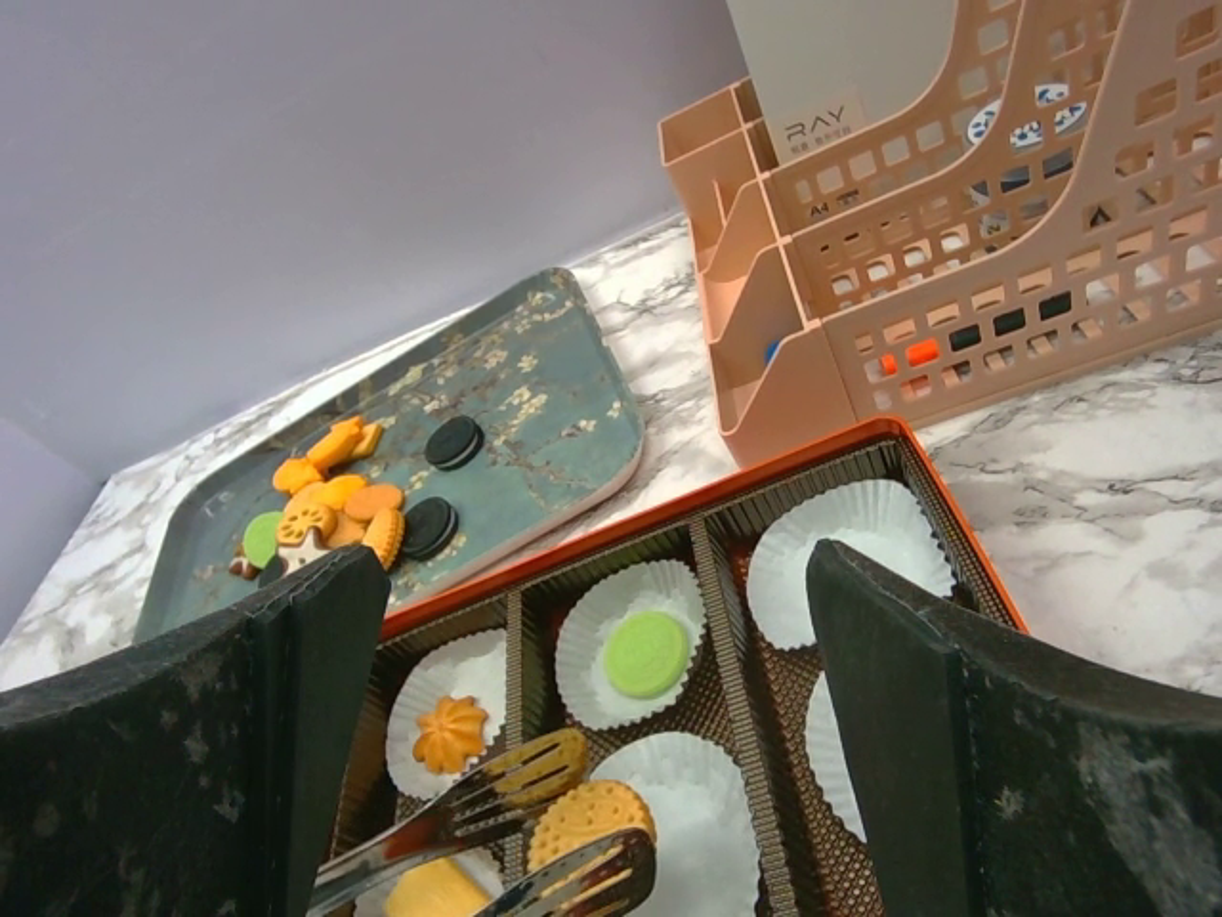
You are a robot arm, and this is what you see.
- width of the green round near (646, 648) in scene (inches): 2
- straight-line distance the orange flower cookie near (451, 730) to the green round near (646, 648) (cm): 11
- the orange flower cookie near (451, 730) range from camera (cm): 39
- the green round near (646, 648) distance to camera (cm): 37
